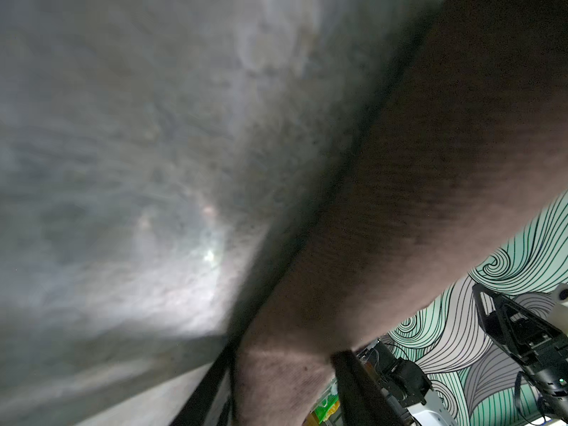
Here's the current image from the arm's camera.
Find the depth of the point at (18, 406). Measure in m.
0.048 metres.
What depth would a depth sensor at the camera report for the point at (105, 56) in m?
0.027 metres.
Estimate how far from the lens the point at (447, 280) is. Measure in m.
0.064 metres.
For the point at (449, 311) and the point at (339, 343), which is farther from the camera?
The point at (449, 311).
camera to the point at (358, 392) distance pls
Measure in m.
0.068 metres.
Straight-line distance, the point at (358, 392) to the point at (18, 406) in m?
0.079 metres.
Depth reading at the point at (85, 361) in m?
0.052 metres.
